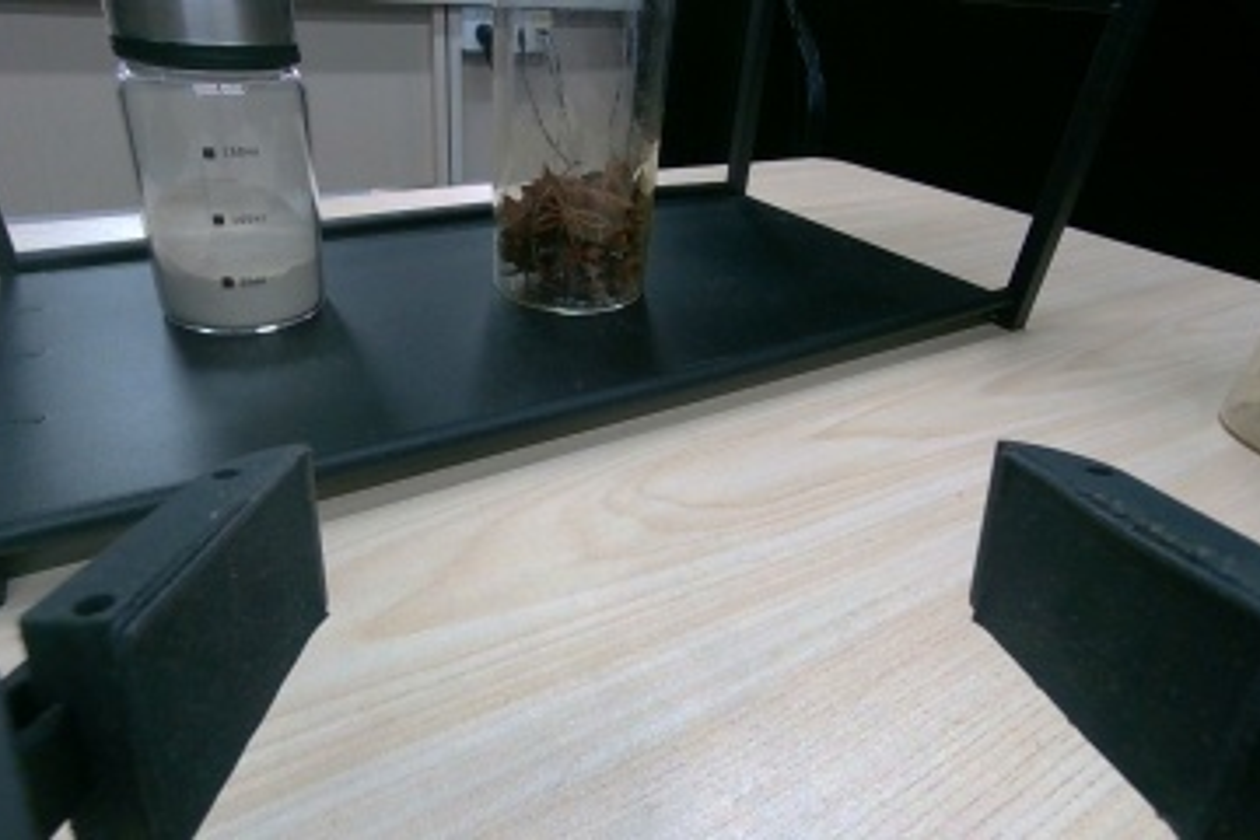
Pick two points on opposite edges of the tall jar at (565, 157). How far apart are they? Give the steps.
True size ≈ 6.0 cm
Opposite edges: (498, 157), (656, 157)
Apparent size = 656 - 498 = 158 px
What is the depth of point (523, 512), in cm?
21.0
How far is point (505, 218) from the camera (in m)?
0.30
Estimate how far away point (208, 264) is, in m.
0.25
